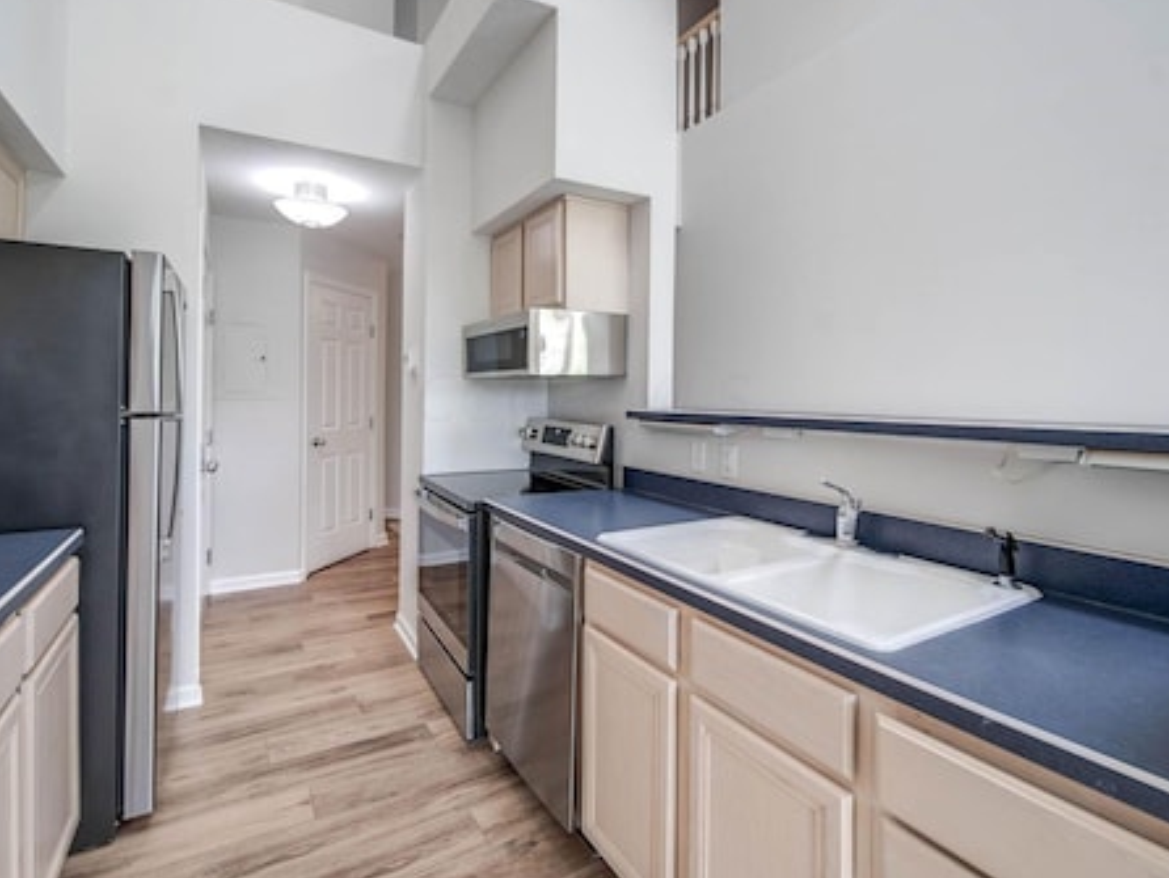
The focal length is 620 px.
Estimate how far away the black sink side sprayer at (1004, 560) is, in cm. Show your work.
Opposite edges: (995, 527), (1011, 587)
Actual size ≈ 13.6 cm
Size in the image = √((1011 - 995)² + (587 - 527)²) = 62 px
Depth = focal length × actual size / size in the image = 620 × 13.6 / 62 = 136.0 cm
